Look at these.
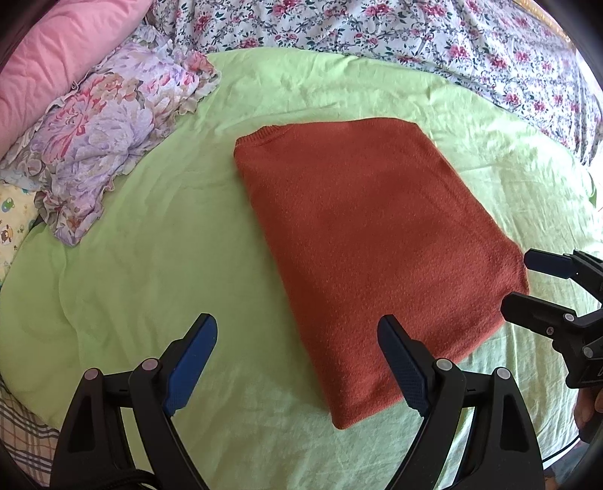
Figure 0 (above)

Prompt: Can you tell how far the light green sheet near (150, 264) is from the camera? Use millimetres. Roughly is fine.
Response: Maybe 219 mm.

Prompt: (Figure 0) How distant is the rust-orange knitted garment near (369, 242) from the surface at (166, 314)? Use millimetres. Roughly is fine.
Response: They're about 198 mm apart.

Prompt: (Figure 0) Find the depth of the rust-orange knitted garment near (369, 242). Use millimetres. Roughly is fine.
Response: Estimated at 185 mm.

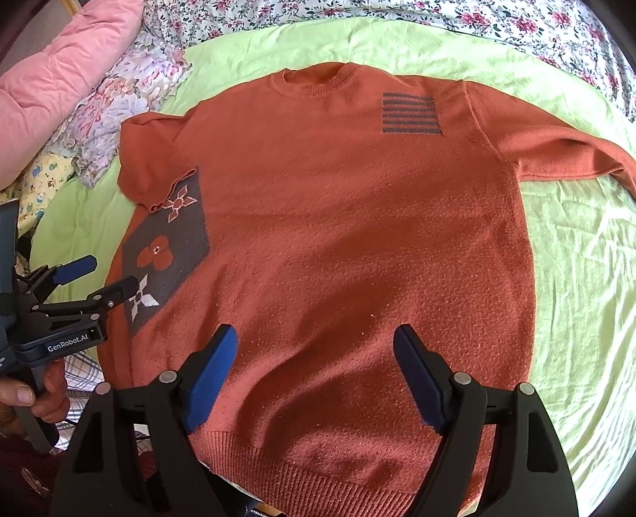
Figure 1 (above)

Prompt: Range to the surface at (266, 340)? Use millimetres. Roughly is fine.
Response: It's 175 mm away.

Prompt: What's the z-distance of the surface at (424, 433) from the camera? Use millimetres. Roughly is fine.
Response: 120 mm from the camera.

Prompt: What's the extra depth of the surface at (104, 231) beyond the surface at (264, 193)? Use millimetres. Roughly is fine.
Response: The gap is 66 mm.

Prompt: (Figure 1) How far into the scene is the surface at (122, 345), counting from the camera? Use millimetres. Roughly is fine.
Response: Close to 194 mm.

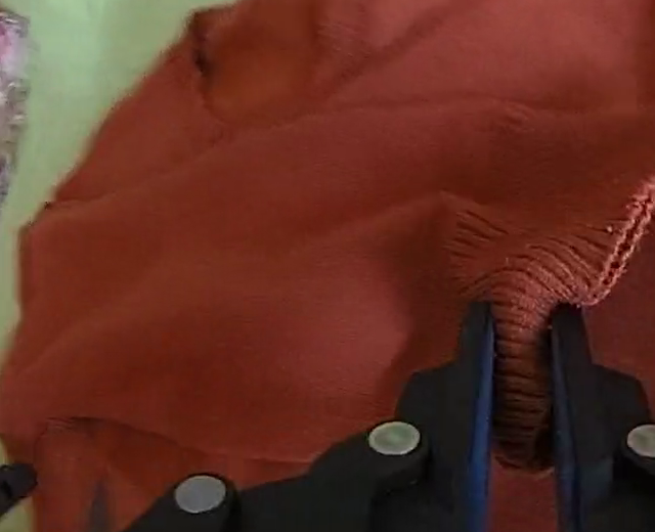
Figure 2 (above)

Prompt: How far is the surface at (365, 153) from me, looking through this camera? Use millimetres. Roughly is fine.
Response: That's 172 mm.

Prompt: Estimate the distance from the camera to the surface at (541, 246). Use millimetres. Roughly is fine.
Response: Estimated at 113 mm.

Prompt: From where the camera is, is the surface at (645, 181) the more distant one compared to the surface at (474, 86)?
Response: No

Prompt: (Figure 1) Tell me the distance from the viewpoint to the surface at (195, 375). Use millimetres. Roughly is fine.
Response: Roughly 69 mm from the viewpoint.

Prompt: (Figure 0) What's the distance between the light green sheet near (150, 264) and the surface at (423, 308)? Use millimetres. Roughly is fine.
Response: About 270 mm.

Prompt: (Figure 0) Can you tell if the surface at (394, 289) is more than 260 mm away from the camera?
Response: No

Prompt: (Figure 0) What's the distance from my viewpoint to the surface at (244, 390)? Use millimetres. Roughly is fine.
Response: It's 163 mm away.

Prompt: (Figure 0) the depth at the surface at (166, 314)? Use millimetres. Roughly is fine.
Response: It's about 193 mm away.

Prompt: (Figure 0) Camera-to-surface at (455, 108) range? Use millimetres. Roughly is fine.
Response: About 331 mm from the camera.

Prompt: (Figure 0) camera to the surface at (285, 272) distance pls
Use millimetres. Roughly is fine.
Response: Approximately 187 mm.

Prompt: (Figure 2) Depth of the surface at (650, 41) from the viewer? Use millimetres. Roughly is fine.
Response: Depth: 129 mm.

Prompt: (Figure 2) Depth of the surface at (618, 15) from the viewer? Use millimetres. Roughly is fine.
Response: Roughly 137 mm.

